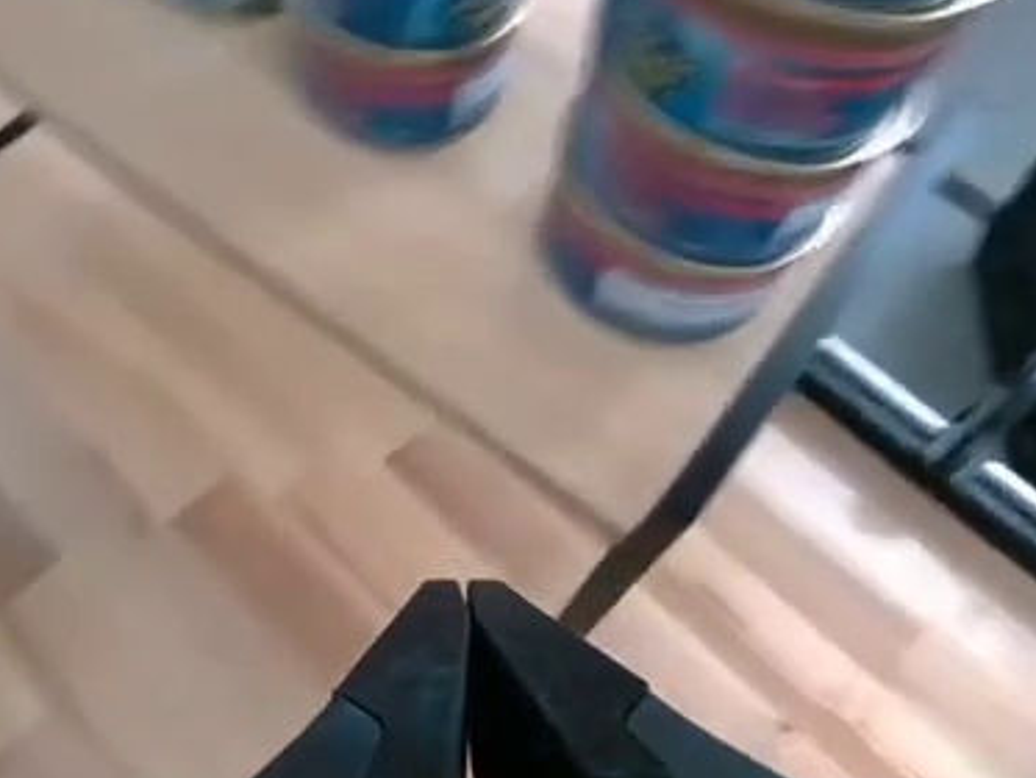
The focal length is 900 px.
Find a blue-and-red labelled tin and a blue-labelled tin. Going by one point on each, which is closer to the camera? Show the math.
Blue-and-red labelled tin: pixel (406, 98), depth ≈ 30.0 cm
Blue-labelled tin: pixel (412, 4), depth ≈ 26.9 cm
Comparison: 26.9 < 30.0
Closer: blue-labelled tin
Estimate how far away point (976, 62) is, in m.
1.872
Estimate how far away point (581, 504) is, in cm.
27.0
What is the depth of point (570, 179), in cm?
26.8
